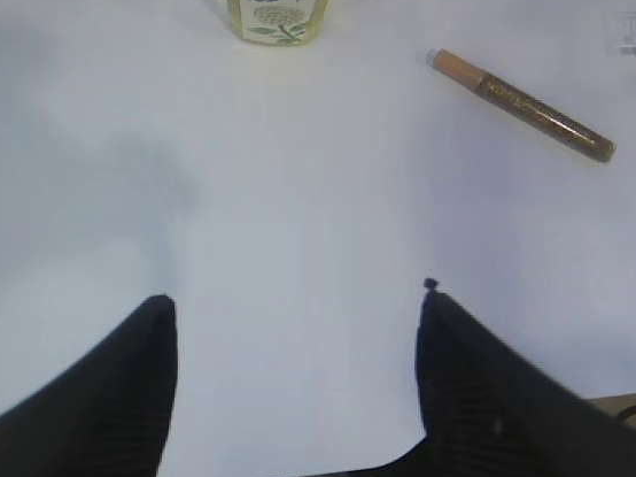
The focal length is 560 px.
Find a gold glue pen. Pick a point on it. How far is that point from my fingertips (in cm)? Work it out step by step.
Where the fingertips would meet: pixel (298, 335), depth: about 12.0 cm
Gold glue pen: pixel (521, 105), depth: about 36.4 cm
Ahead = object depth - fingertip depth = 36.4 - 12.0 = 24.4 cm
Right of the fingertips: about 14.8 cm
Down from the fingertips: about -8.4 cm
Total distance = sqrt(ahead^2 + right^2 + down^2) = sqrt(24.4^2 + 14.8^2 + (-8.4)^2) = 29.7 cm
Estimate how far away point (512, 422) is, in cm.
7.5
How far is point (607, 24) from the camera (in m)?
0.389
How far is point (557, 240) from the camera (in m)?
0.366
